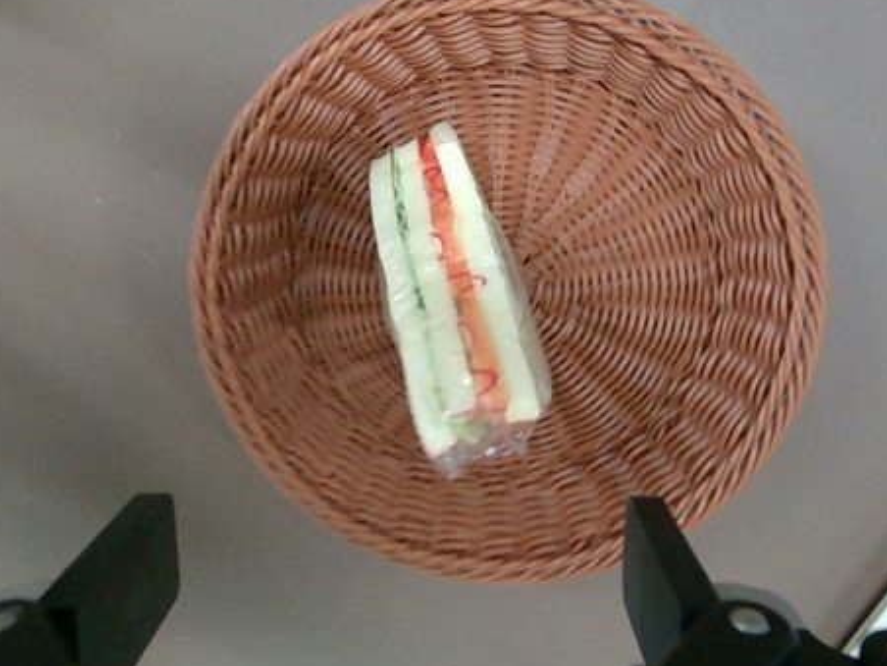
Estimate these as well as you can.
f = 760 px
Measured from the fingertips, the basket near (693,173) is 0.263 m away.
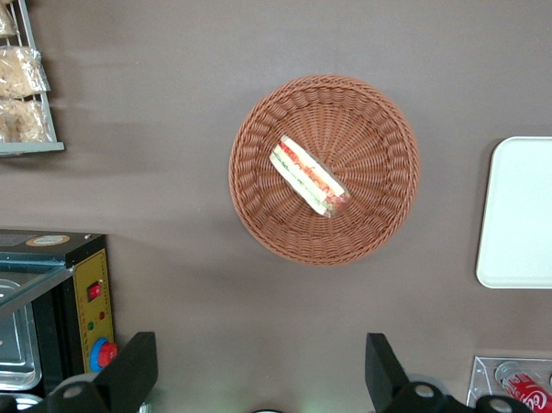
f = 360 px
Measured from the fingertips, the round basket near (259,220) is 0.432 m away.
